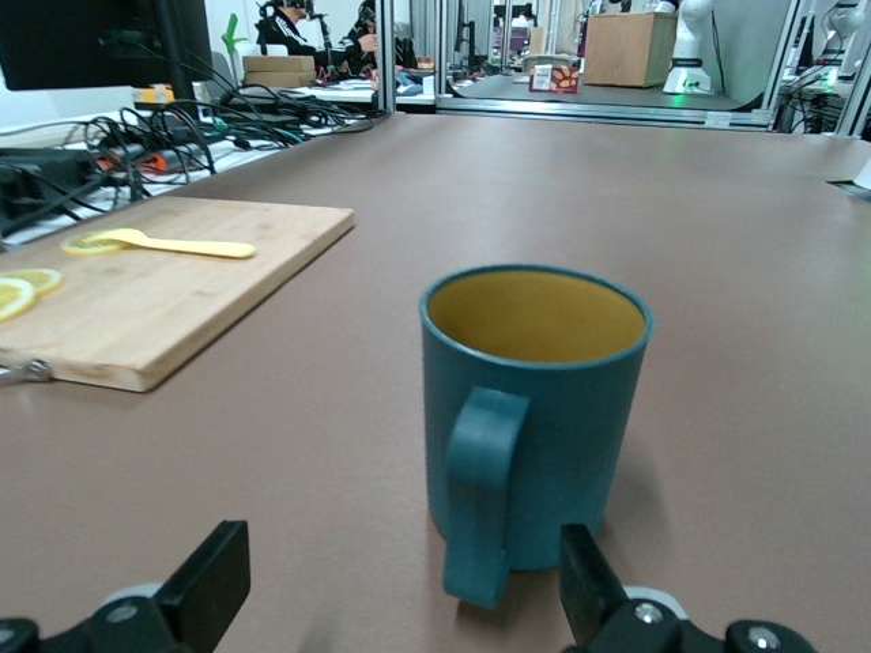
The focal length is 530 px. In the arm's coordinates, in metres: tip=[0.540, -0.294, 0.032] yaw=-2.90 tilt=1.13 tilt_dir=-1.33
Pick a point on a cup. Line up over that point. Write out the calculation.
Cup: at (534, 347)
Spot straight below the gripper: (410, 601)
Gap right in the image ≈ 0.050 m
Gap up in the image ≈ 0.078 m
Image right, in the arm's axes = (cos(yaw), sin(yaw)) = (cos(-2.90), sin(-2.90)) = (-0.971, -0.239)
Image up, in the arm's axes = (-sin(yaw), cos(yaw)) = (0.239, -0.971)
Move = gap right * image right + gap up * image up = 0.050 * (-0.971, -0.239) + 0.078 * (0.239, -0.971) = (-0.030, -0.088) m
Target = tip + move = (0.540, -0.294) + (-0.030, -0.088) = (0.510, -0.382) m
Distance to move = sqrt((-0.030)^2 + (-0.088)^2) = 0.093 m
Already lined up (within 0.02 m)? 0.093 >= 0.02, so no
